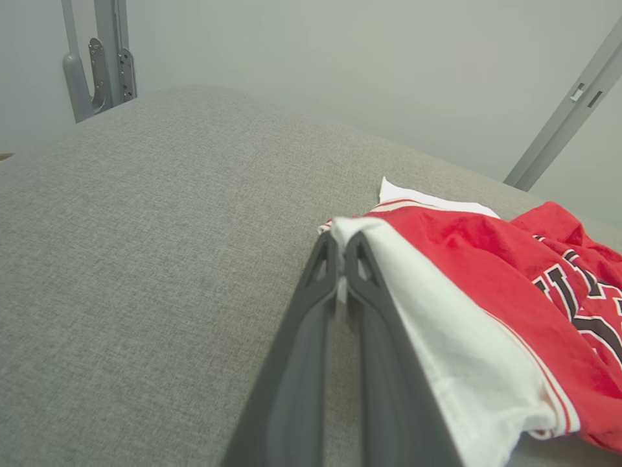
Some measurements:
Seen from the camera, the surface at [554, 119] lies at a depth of twenty-five inches.
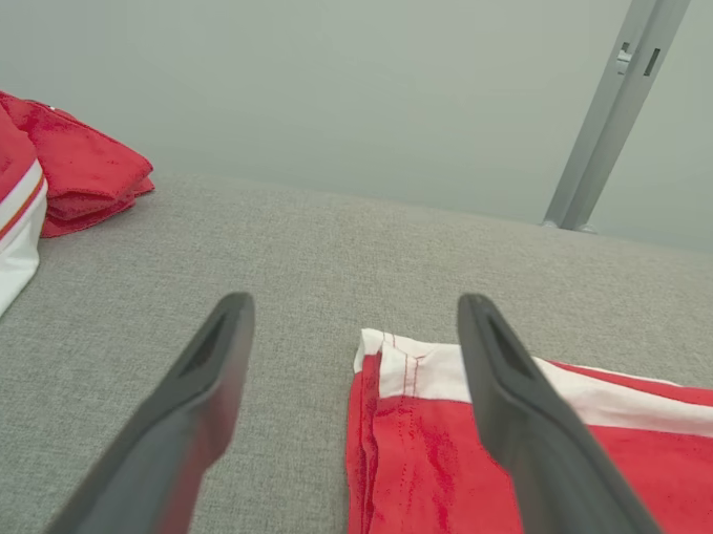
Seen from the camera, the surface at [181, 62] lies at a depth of twenty-seven inches.
